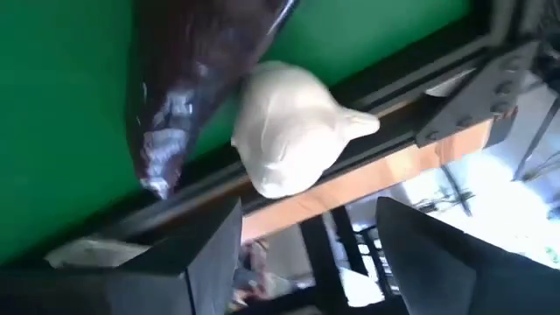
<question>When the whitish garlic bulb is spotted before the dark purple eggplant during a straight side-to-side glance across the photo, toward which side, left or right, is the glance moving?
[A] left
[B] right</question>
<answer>A</answer>
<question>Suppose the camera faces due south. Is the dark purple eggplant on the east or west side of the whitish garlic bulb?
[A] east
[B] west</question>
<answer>A</answer>
